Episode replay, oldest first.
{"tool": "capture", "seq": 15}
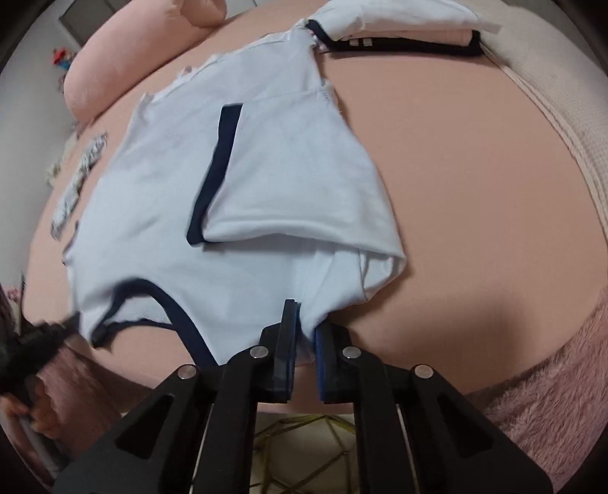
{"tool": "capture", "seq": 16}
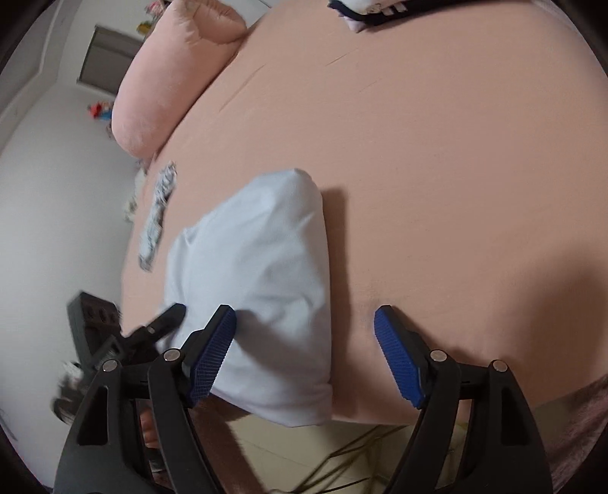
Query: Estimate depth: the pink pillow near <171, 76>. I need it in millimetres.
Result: 613mm
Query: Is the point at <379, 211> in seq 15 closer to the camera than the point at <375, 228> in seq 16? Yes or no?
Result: yes
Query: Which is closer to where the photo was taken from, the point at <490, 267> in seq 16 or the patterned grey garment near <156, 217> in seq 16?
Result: the point at <490, 267> in seq 16
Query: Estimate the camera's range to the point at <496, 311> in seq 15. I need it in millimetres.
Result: 91mm
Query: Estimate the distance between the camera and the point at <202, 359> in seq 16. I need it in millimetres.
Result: 74mm
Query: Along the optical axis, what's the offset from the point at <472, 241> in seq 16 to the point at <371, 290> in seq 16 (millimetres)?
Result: 33mm
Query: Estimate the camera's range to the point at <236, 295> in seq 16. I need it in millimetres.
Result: 129mm
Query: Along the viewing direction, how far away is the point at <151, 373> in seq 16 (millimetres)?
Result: 60mm
